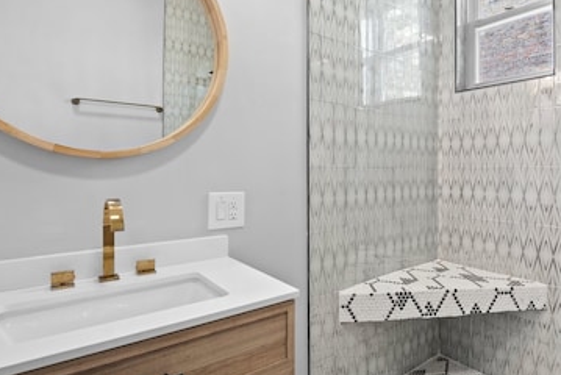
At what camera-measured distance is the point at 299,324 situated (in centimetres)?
169

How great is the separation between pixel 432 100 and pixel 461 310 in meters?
1.17

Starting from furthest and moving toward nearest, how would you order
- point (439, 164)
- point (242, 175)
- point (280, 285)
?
1. point (439, 164)
2. point (242, 175)
3. point (280, 285)

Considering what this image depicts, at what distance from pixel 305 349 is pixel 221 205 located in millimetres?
741

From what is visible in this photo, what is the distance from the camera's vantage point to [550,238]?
5.35ft

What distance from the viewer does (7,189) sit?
47.0 inches

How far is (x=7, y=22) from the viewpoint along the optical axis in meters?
1.19

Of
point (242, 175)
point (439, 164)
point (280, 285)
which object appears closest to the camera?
point (280, 285)

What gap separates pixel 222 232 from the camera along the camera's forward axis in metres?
1.51

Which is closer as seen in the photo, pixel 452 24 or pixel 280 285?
pixel 280 285

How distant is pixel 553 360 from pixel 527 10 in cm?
173

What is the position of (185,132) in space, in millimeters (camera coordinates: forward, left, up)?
(1402, 297, 189)

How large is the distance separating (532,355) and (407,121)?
4.41 feet

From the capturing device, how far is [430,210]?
2171mm

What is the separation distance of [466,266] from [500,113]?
2.83 ft

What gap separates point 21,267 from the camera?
47.3 inches

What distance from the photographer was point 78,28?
1.27 meters

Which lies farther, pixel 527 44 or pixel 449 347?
pixel 449 347

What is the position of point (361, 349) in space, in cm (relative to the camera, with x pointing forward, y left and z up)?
(189, -42, -79)

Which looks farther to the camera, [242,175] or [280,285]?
[242,175]

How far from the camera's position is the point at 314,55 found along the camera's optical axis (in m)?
1.70

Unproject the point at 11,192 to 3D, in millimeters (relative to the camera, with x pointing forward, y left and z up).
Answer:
(1196, 683, -12)

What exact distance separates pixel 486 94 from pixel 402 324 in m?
1.32
